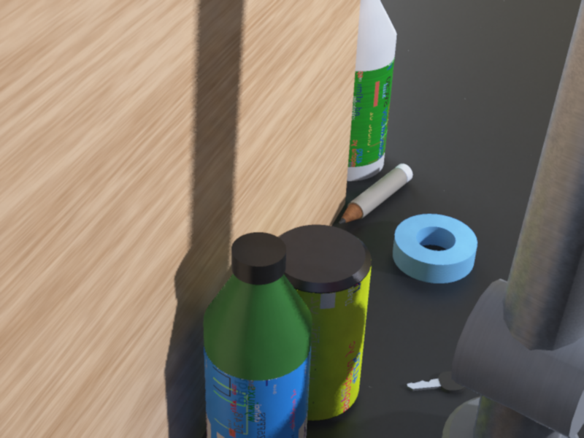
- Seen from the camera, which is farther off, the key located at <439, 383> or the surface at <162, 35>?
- The key located at <439, 383>
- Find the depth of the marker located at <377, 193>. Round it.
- 86 centimeters
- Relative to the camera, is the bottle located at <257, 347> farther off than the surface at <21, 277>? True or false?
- True
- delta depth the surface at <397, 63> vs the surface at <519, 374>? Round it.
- 54 centimeters
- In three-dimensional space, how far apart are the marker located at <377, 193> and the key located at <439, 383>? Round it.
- 21 centimeters
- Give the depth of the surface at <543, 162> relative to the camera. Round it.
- 51 centimeters
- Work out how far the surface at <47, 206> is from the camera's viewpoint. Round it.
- 40 centimeters
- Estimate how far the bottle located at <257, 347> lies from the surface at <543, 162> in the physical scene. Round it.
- 18 centimeters
